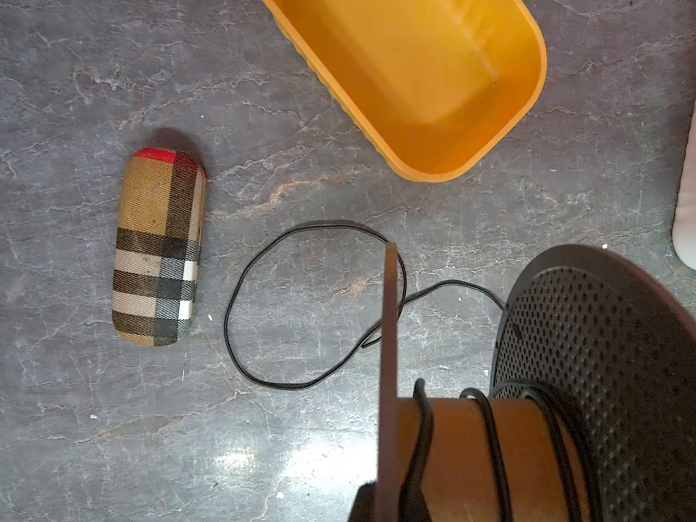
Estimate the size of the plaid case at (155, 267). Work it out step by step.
True span ≈ 15.6 cm
Edges: (148, 345), (167, 151)
Apparent span = √((167 - 148)² + (345 - 151)²) = 195 px
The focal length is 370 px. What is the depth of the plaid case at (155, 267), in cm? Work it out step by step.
Depth = focal length × true span / apparent span = 370 × 15.6 / 195 = 29.6 cm
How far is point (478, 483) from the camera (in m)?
0.107
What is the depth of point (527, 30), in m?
0.315
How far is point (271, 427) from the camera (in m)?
0.373
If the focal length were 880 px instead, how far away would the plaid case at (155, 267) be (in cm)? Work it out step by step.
Depth = focal length × true span / apparent span = 880 × 15.6 / 195 = 70.4 cm
